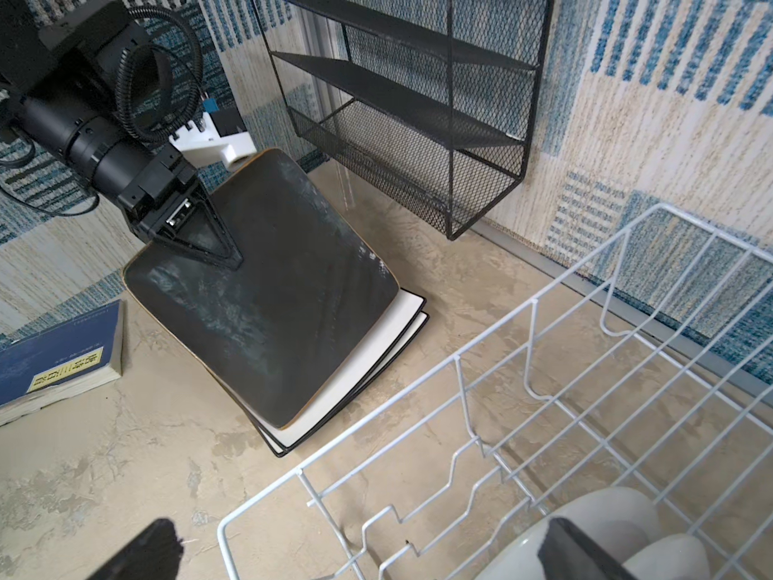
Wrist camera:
(1) Determine if the end effector, advanced 12cm along its pointing direction, would still be short of the black plate at (284, 302). Return a boolean.
Solution: true
(2) Which way should I jog the tool to line it up with the black plate at (284, 302), left or right?
Solution: left
